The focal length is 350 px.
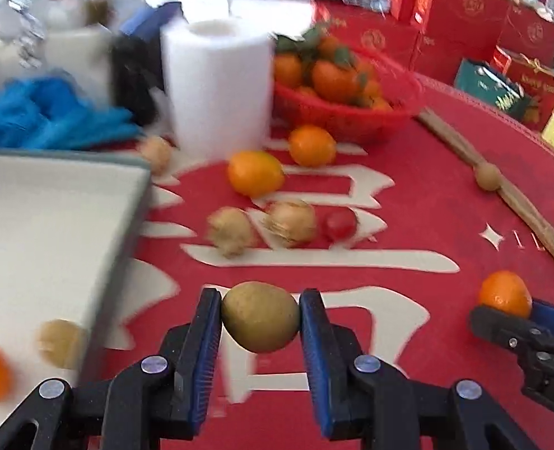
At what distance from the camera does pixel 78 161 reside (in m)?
0.207

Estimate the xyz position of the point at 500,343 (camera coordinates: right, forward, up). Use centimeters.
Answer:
(11.9, 14.7, -6.3)

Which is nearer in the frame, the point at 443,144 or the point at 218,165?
the point at 218,165

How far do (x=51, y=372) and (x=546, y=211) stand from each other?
0.431 meters

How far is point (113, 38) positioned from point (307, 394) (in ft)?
0.950

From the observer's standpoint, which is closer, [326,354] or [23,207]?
[326,354]

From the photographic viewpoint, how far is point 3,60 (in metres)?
0.208

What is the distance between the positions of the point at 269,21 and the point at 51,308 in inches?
59.66

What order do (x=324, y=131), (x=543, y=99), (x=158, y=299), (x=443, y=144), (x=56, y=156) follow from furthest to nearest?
(x=543, y=99) → (x=443, y=144) → (x=324, y=131) → (x=56, y=156) → (x=158, y=299)

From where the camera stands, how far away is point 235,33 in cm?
22.4

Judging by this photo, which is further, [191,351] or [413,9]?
[413,9]

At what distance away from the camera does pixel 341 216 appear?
21.7cm

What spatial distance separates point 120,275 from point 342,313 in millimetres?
128

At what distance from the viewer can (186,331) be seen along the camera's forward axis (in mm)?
92

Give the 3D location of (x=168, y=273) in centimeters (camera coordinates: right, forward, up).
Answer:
(-6.4, 19.6, -2.9)

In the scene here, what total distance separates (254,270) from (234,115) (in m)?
0.113

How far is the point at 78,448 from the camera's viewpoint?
57mm

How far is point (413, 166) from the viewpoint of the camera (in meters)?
0.289

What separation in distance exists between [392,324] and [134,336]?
145mm

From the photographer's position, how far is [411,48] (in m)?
1.215

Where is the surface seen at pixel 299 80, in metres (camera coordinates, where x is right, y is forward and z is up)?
(0.021, 0.277, 0.123)

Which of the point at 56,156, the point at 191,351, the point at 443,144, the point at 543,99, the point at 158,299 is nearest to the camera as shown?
the point at 191,351

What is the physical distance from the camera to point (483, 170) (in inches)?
10.68
